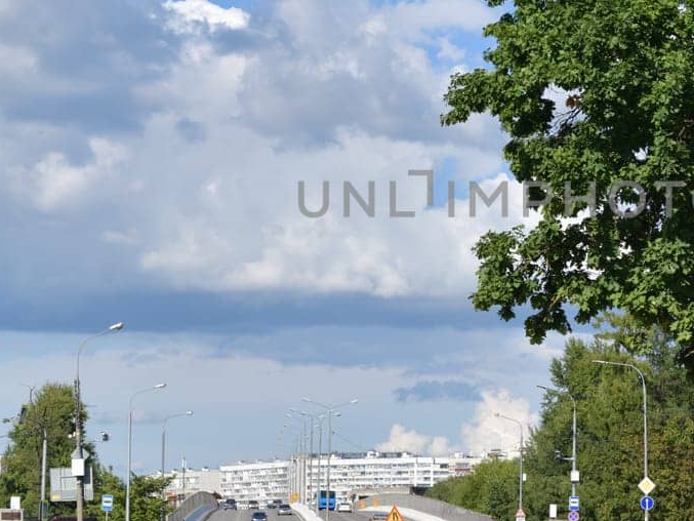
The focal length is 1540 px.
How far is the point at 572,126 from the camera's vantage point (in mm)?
26352

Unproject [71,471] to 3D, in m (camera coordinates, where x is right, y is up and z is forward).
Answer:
(-11.67, -8.96, 68.12)

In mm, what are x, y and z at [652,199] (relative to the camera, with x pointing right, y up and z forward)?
(4929, 981, 24507)

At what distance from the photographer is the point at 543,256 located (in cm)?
2665

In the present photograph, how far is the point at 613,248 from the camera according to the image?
82.4 ft

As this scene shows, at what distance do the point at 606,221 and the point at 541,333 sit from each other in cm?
292

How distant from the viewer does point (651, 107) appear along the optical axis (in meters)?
23.1

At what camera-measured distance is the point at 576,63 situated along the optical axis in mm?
23604

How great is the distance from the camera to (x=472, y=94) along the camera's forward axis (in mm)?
26691

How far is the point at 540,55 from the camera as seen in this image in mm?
24807

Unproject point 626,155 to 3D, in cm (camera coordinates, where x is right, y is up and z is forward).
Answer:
(440, 165, 2391)

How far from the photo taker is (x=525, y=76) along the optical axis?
2490 centimetres

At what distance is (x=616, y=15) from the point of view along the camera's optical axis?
23315 mm
